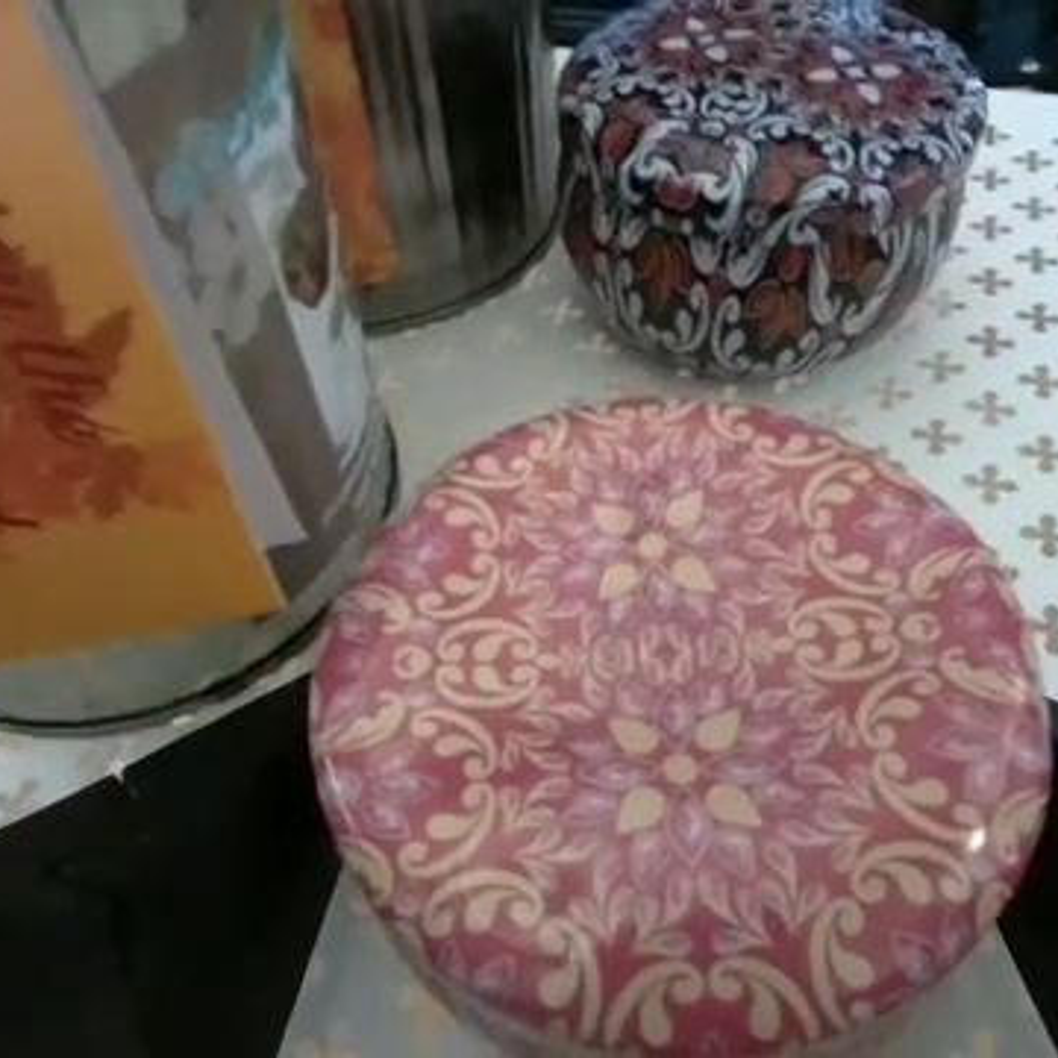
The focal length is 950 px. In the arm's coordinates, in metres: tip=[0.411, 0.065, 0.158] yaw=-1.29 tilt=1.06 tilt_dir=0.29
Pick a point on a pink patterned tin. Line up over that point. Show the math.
Pink patterned tin: at (683, 724)
Spot straight below the gripper: (646, 704)
Error right in the image ≈ 0.000 m
Error up in the image ≈ -0.020 m
Image right, in the arm's axes = (cos(yaw), sin(yaw)) = (cos(-1.29), sin(-1.29)) = (0.277, -0.961)
Image up, in the arm's axes = (-sin(yaw), cos(yaw)) = (0.961, 0.277)
Move = error right · image right + error up · image up = 0.000 · (0.277, -0.961) + (-0.020) · (0.961, 0.277) = (-0.019, -0.006) m
Target = tip + move = (0.411, 0.065) + (-0.019, -0.006) = (0.392, 0.059) m
Distance to move = √((-0.019)² + (-0.006)²) = 0.01992 m
Lined up before the move (within 0.02 m)? 0.01992 < 0.02, so yes
